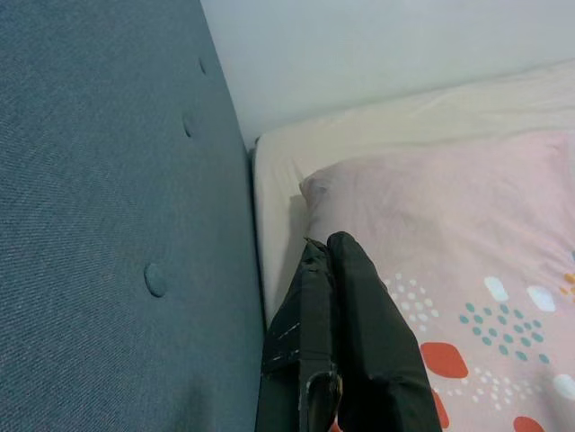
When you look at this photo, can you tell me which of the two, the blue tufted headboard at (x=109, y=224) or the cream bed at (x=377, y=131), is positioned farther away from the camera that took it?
the cream bed
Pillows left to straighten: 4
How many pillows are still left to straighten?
There are 4 pillows left to straighten.
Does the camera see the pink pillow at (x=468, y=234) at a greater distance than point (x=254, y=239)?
no
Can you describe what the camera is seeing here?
The view shows a bed beside an upholstered panel with button details, with a plain wall behind. Patterned fabric printed with spots and patches lies on the bed. The dark gripper reaches in from the bottom of the photo.
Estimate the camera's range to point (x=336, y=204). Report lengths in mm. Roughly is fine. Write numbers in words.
four hundred ninety-seven millimetres
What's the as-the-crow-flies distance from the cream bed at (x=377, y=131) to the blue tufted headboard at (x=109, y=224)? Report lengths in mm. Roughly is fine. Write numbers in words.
seven hundred thirty-five millimetres
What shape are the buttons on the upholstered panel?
Round
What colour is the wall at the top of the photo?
The wall is white.
